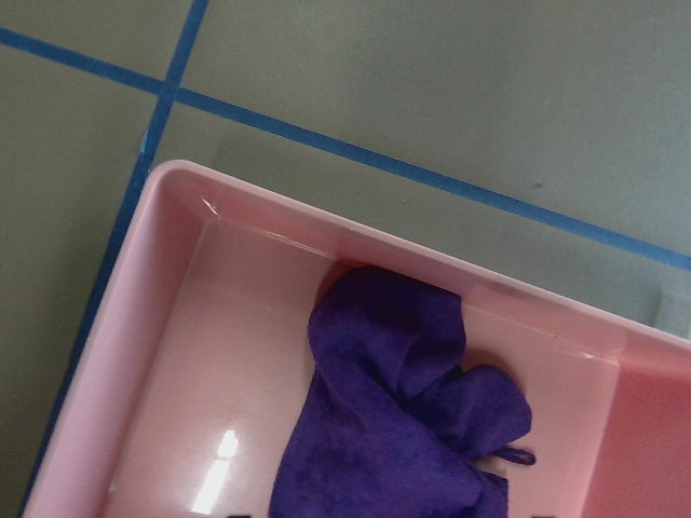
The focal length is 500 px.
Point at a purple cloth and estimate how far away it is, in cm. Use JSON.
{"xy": [394, 423], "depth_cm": 27.9}
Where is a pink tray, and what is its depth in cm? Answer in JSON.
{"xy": [188, 391], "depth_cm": 31.7}
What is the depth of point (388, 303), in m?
0.299
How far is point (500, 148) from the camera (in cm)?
35.5
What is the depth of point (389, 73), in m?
0.348
